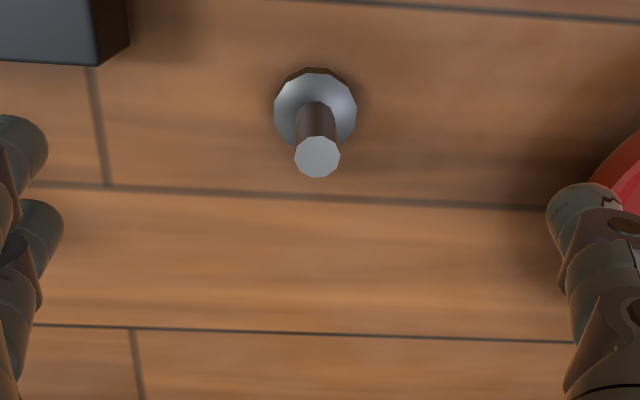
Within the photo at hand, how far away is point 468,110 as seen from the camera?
8.50 inches

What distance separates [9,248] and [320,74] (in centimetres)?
12.9

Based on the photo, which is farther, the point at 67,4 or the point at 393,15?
the point at 393,15

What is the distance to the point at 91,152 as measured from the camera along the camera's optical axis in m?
0.221

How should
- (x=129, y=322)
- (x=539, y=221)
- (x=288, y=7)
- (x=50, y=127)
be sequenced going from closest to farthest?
(x=288, y=7) < (x=50, y=127) < (x=539, y=221) < (x=129, y=322)

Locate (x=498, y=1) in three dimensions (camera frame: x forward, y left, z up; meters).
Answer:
(0.194, -0.072, 0.080)

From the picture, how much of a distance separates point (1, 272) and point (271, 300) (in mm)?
176

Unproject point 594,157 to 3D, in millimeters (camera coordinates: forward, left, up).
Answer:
(229, -130, 20)

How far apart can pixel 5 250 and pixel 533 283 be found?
24.8 cm

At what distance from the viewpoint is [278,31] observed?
0.647 ft

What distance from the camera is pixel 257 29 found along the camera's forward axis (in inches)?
7.74

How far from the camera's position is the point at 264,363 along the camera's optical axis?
11.42 inches

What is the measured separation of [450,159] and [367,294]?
0.290 ft

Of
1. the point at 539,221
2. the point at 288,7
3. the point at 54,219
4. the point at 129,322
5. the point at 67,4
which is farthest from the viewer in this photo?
the point at 129,322

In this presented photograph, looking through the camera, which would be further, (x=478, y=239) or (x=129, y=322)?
(x=129, y=322)

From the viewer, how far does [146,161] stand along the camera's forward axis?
224mm

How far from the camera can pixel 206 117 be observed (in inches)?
8.43

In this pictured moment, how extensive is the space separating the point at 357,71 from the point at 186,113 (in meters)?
0.077

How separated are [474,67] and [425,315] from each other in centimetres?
14.0

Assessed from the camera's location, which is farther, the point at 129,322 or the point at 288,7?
the point at 129,322

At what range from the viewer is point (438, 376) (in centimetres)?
29.9

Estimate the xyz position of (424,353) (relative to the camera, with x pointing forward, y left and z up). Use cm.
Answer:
(28.9, -6.3, -9.2)

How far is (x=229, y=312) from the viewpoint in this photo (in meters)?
0.270
